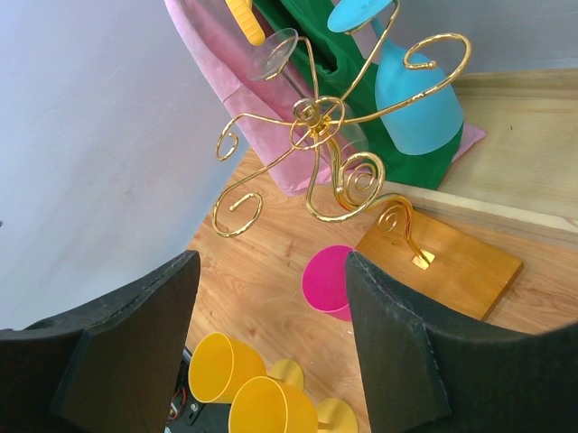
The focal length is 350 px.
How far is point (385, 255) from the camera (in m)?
0.543
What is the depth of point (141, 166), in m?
0.849
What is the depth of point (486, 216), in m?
0.456
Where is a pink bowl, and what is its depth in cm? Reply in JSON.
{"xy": [323, 274], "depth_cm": 44.2}
